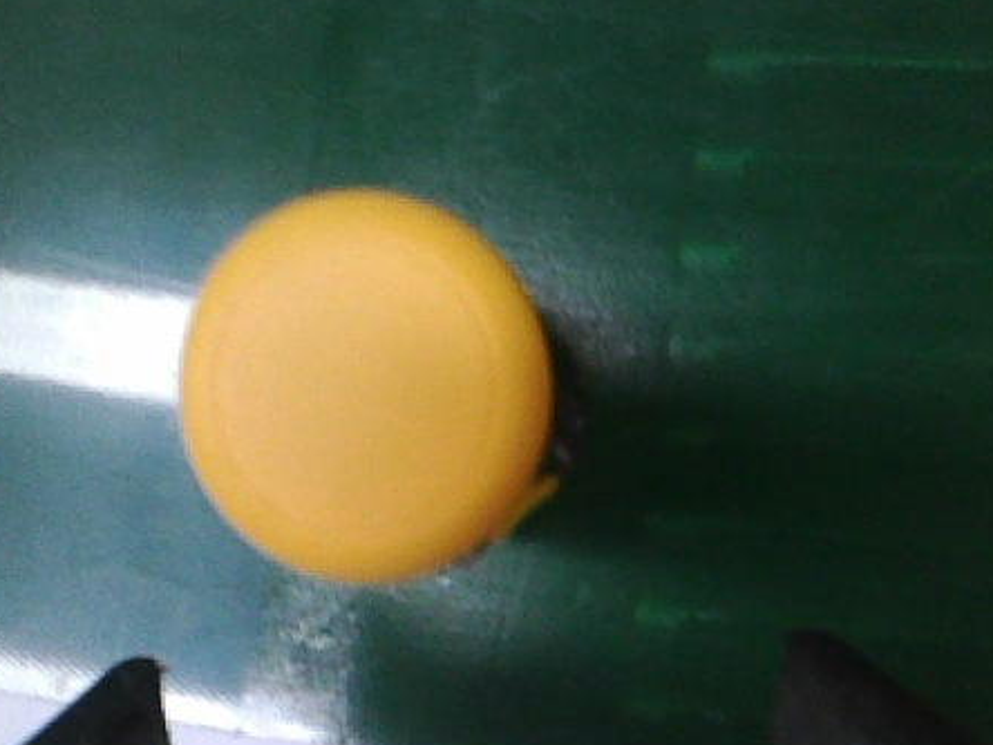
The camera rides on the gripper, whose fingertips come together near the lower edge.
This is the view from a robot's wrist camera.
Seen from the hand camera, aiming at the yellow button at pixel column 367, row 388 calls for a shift up.
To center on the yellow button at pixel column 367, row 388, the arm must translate left.
